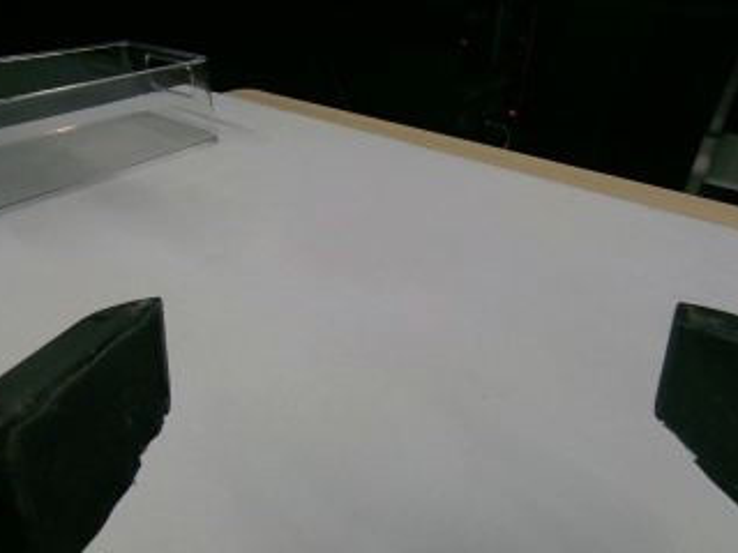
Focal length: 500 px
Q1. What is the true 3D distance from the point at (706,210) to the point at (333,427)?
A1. 34.0 cm

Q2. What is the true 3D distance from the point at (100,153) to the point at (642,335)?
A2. 41.5 cm

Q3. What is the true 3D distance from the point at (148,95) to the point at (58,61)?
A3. 14.4 cm

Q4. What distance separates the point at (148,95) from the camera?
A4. 41.7 cm

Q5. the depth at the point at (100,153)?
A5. 41.0 cm

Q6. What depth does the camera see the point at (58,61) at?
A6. 47.9 cm

